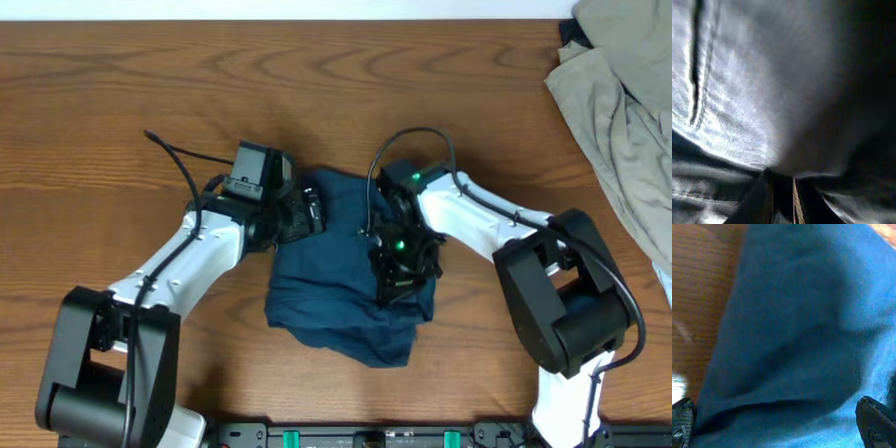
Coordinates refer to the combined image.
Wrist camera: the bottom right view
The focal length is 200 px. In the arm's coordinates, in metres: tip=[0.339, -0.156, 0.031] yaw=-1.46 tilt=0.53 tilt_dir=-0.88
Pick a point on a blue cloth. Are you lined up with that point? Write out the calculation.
Blue cloth: pixel (825, 330)
Spot straight below the gripper: (754, 385)
Gap right in the picture ≈ 0.052 m
Gap up in the picture ≈ 0.030 m
Picture right, in the arm's axes = (cos(yaw), sin(yaw)) = (cos(-1.46), sin(-1.46)) = (0.111, -0.994)
Picture up, in the arm's axes = (-sin(yaw), cos(yaw)) = (0.994, 0.111)
Move = gap right * picture right + gap up * picture up = 0.052 * (0.111, -0.994) + 0.030 * (0.994, 0.111) = (0.036, -0.048) m
New position = tip + move = (0.339, -0.156) + (0.036, -0.048) = (0.375, -0.204) m
Length of the move = sqrt(0.036^2 + (-0.048)^2) = 0.060 m
Lined up (within 0.02 m)? 0.060 >= 0.02, so no
